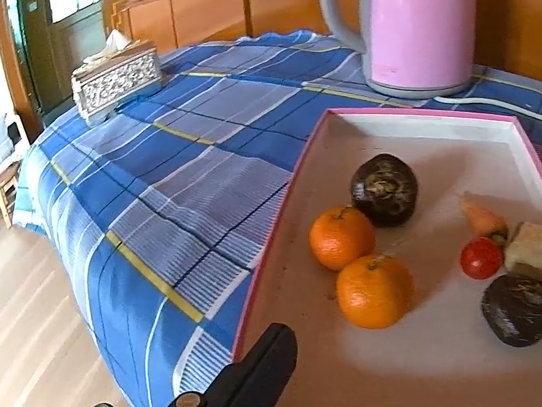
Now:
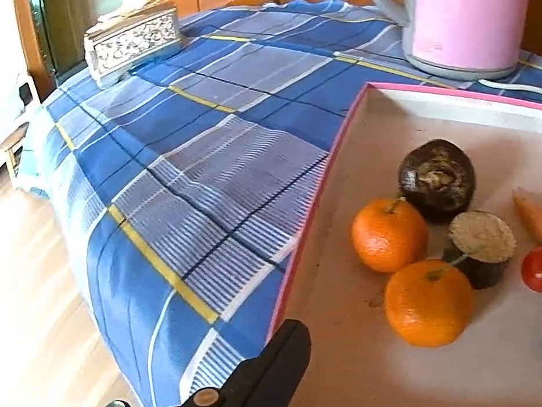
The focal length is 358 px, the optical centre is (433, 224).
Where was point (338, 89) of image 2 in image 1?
[306, 116]
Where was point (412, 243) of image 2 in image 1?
[360, 242]
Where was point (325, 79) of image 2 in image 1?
[294, 108]
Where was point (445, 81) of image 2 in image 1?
[402, 101]
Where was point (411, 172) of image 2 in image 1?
[359, 184]
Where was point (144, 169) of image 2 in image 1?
[136, 198]
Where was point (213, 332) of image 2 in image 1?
[199, 329]
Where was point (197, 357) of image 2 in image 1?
[186, 351]
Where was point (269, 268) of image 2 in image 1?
[245, 273]
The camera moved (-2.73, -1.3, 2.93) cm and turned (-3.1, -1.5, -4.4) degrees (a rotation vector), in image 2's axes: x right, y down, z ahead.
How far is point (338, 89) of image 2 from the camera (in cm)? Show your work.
In image 1: (306, 116)
Lens distortion: too large to triangulate
Depth ≈ 34.4 cm
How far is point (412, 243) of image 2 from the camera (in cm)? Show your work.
In image 1: (360, 242)
Lens distortion: small
Corrected for the turn = (360, 242) rotated by (3.1, 1.5, 4.4) degrees = (369, 217)
Shift in x = 369 − 412 = -43 px
Pixels from centre = 369 − 433 = -64 px
Depth = (focal length × move right − pixels from centre × move ahead) ÷ shift = (358 × (-2.73) − (-64) × 2.93) ÷ (-43) = (-977.34 − (-187.52)) ÷ (-43) = -789.82 ÷ (-43) = 18.4 cm
